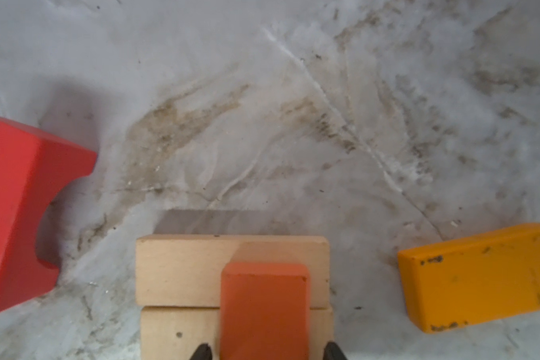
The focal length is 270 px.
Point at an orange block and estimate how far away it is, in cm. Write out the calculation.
Position in the image: (264, 291)
Endpoints: (220, 353), (307, 355)
Apparent size = sqrt((307 - 220)**2 + (355 - 353)**2) = 87 px
Real size ~ 2.8 cm
Distance = focal length * real size / apparent size = 270 * 2.8 / 87 = 8.7 cm
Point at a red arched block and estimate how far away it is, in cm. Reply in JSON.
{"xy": [8, 163], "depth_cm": 8.7}
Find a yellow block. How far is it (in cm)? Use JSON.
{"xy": [497, 274], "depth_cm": 10.0}
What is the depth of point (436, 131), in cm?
11.3
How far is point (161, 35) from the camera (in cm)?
11.5
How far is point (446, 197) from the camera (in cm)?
11.4
